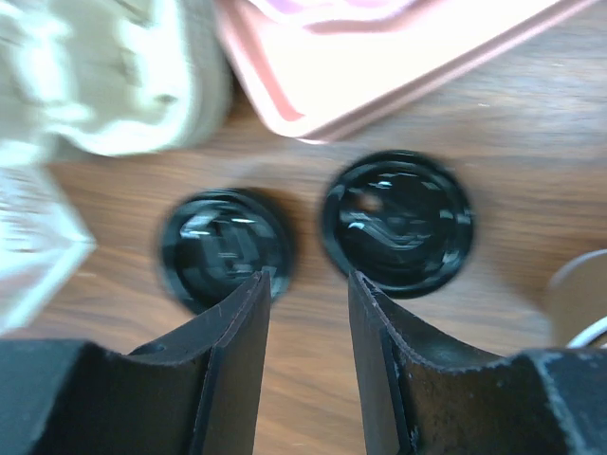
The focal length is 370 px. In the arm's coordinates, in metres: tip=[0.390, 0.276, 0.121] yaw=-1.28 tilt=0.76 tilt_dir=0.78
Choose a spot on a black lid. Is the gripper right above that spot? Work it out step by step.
Black lid: at (396, 223)
Going straight down, the gripper lands at: (369, 231)
Error right in the image: about 0.017 m
Error up in the image: about 0.007 m
Image right, in the arm's axes = (cos(yaw), sin(yaw)) = (cos(-1.28), sin(-1.28)) = (0.287, -0.958)
Image up, in the arm's axes = (-sin(yaw), cos(yaw)) = (0.958, 0.287)
Move = error right * image right + error up * image up = 0.017 * (0.287, -0.958) + 0.007 * (0.958, 0.287) = (0.012, -0.014) m
New position = tip + move = (0.390, 0.276) + (0.012, -0.014) = (0.402, 0.262) m
Distance to move = sqrt(0.012^2 + (-0.014)^2) = 0.018 m
Lined up (within 0.02 m)? 0.018 < 0.02, so yes
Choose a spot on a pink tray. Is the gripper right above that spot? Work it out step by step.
Pink tray: at (319, 81)
Going straight down, the gripper lands at: (369, 231)
Error right in the image: about -0.029 m
Error up in the image: about 0.088 m
Image right, in the arm's axes = (cos(yaw), sin(yaw)) = (cos(-1.28), sin(-1.28)) = (0.287, -0.958)
Image up, in the arm's axes = (-sin(yaw), cos(yaw)) = (0.958, 0.287)
Move = error right * image right + error up * image up = -0.029 * (0.287, -0.958) + 0.088 * (0.958, 0.287) = (0.076, 0.053) m
New position = tip + move = (0.390, 0.276) + (0.076, 0.053) = (0.466, 0.329) m
Distance to move = sqrt(0.076^2 + 0.053^2) = 0.093 m
Lined up (within 0.02 m)? 0.093 >= 0.02, so no
